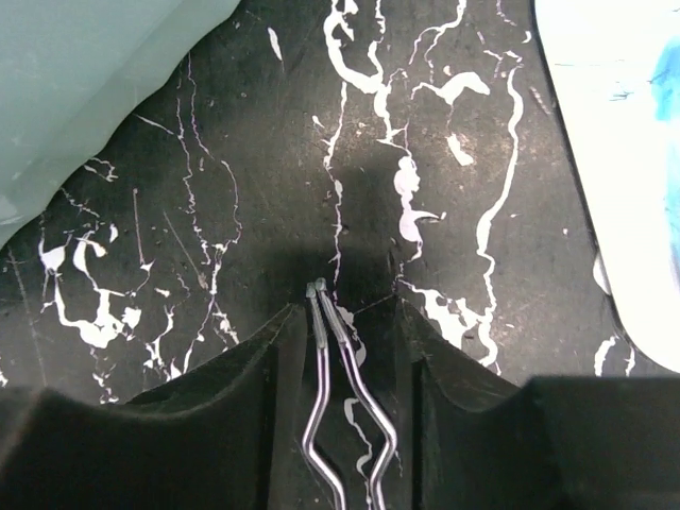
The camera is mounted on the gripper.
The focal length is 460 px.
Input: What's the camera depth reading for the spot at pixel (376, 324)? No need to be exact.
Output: 16 cm
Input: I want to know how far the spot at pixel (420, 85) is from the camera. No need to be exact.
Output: 15 cm
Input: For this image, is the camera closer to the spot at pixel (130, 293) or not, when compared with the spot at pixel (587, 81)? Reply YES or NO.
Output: NO
